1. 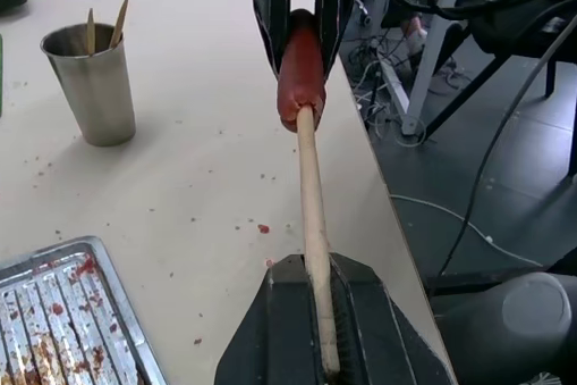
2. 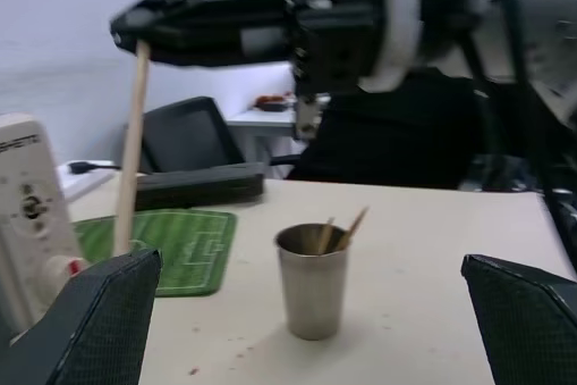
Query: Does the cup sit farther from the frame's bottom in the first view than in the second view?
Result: yes
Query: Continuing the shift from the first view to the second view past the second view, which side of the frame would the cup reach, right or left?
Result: right
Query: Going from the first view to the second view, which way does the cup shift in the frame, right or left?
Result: right
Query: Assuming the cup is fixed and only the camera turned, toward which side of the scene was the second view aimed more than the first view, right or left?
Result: left
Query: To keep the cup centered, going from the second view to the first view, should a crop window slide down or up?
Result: up
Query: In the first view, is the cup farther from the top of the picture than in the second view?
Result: no
